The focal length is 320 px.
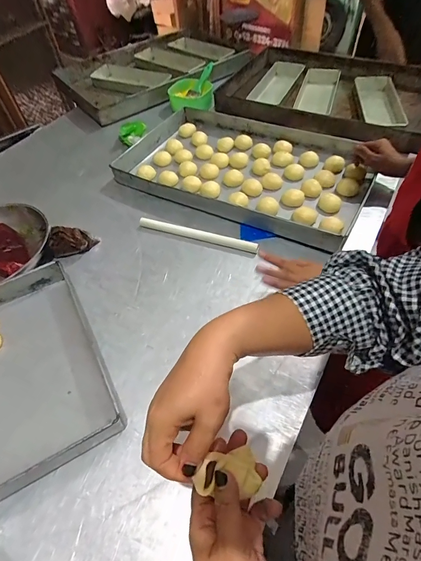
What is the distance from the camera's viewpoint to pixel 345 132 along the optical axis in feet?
2.979

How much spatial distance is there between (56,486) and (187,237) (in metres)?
0.508

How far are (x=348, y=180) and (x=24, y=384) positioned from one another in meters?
0.812

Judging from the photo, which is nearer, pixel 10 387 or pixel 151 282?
pixel 10 387

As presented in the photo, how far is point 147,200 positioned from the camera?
2.698 ft

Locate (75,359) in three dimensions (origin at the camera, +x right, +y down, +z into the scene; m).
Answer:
(-0.239, 0.140, 0.574)

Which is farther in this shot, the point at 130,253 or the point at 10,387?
the point at 130,253

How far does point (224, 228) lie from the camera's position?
751mm

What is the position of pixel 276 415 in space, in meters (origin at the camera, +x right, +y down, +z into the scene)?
(0.099, 0.204, 0.491)

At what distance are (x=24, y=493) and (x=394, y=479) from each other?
497 mm

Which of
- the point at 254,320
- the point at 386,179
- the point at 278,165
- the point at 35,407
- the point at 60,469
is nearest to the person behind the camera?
the point at 254,320

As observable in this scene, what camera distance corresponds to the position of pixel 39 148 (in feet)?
3.090

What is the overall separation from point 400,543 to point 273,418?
0.341 metres

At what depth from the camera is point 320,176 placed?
0.824 m

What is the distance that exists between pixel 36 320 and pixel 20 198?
1.055 feet

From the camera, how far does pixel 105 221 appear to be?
798mm

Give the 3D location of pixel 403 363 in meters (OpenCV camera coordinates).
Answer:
(0.185, 0.079, 0.311)

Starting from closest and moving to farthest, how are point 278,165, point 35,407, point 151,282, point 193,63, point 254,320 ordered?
point 254,320 → point 35,407 → point 151,282 → point 278,165 → point 193,63

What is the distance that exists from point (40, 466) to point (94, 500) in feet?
0.294

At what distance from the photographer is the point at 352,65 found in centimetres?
117.4

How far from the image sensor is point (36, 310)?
64.4 centimetres

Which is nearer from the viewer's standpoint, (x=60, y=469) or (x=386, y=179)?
(x=60, y=469)

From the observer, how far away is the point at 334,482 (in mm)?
237
